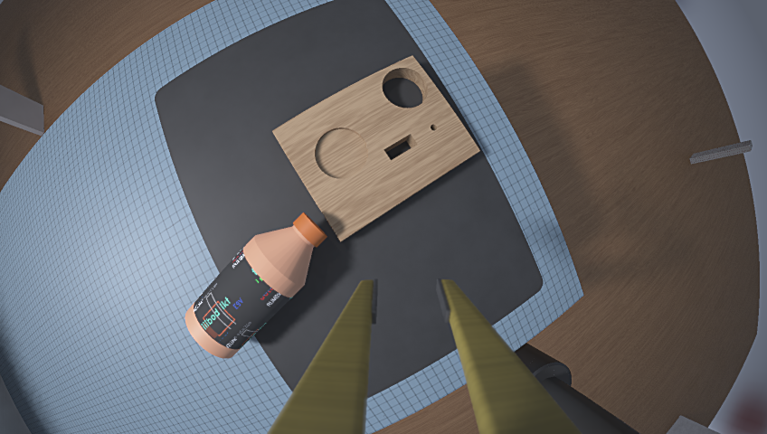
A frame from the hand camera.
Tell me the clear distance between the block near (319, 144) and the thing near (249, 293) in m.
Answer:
0.008 m
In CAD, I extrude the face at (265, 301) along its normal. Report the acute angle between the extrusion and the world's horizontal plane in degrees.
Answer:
55°
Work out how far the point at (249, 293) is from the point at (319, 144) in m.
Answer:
0.150 m
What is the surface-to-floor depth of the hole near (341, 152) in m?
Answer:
0.005 m
